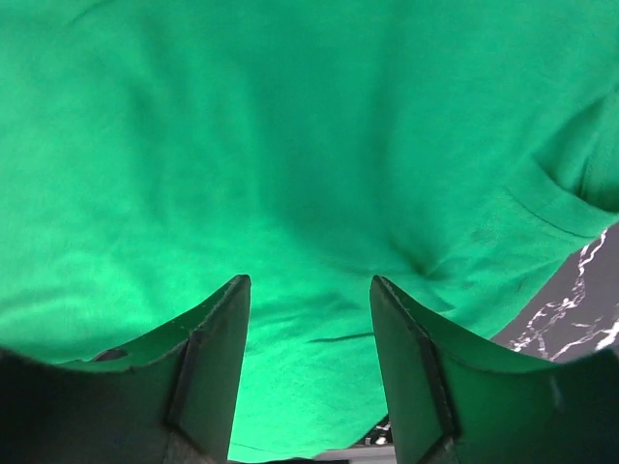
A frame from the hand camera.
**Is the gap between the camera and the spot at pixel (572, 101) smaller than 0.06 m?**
no

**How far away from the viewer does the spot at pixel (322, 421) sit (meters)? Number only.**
0.270

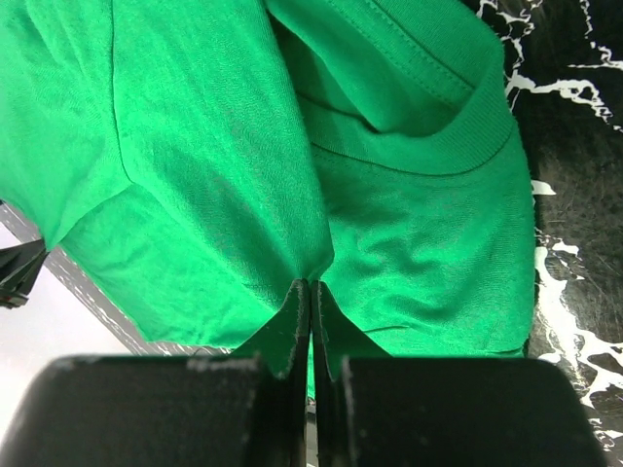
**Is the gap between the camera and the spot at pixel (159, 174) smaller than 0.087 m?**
no

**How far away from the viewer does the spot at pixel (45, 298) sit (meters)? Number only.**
0.761

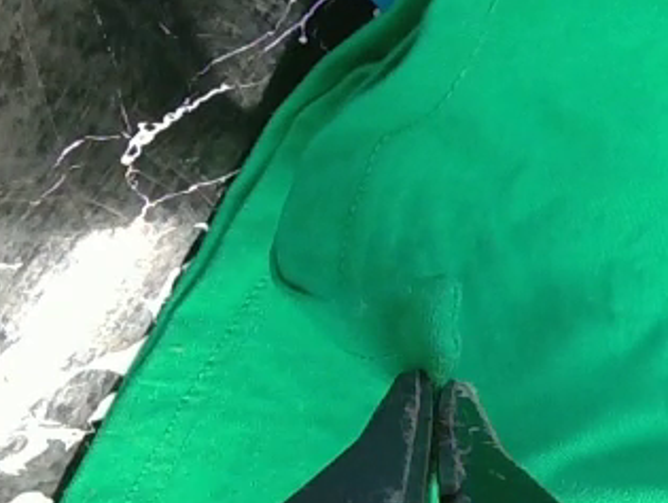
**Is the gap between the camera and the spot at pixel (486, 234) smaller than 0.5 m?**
yes

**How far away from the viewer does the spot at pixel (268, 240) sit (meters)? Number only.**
0.193

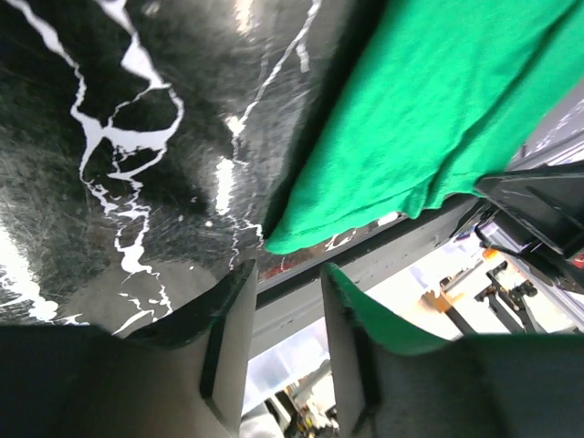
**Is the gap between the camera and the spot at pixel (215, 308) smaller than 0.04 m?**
no

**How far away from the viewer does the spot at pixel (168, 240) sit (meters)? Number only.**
0.136

